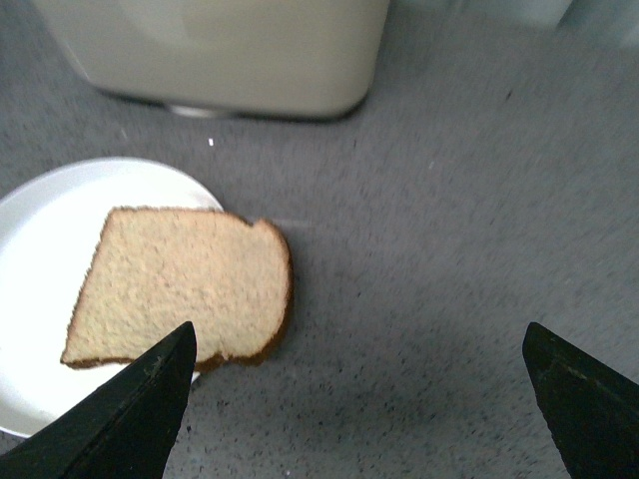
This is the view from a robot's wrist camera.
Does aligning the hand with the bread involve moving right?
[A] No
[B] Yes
A

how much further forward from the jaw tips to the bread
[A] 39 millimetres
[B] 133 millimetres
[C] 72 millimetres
B

